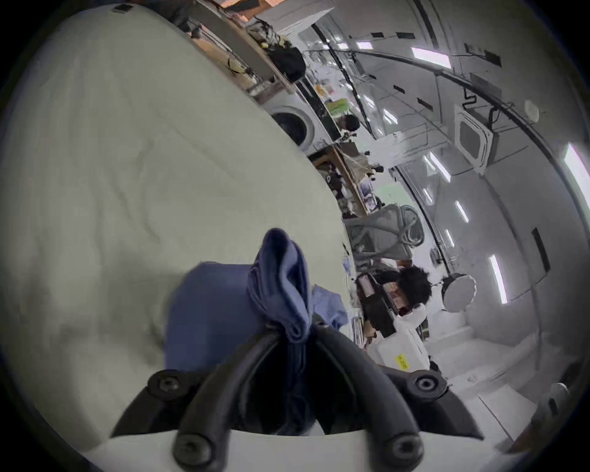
Which has the larger distance to the camera, point (x=363, y=291) or point (x=152, y=150)?
point (x=363, y=291)

What's the distance between point (x=424, y=249) and point (x=315, y=116)? Give it in inches. Just the number.
314.7

Which of point (x=195, y=130) and point (x=315, y=116) is at the front, depth-wise?
point (x=195, y=130)

